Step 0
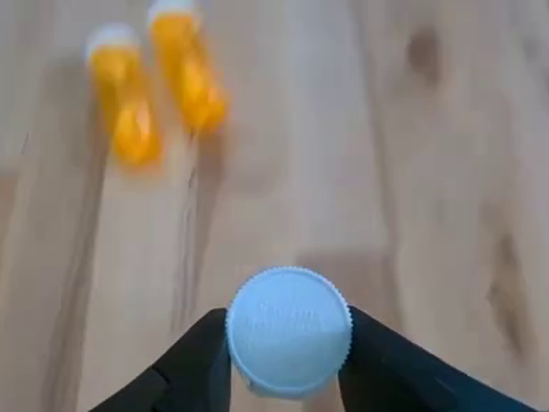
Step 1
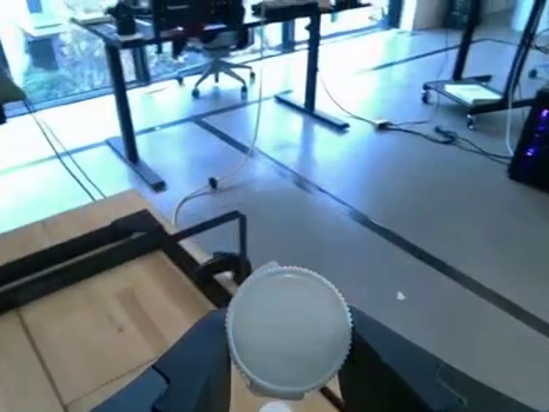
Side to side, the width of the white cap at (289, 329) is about 2.5 cm.
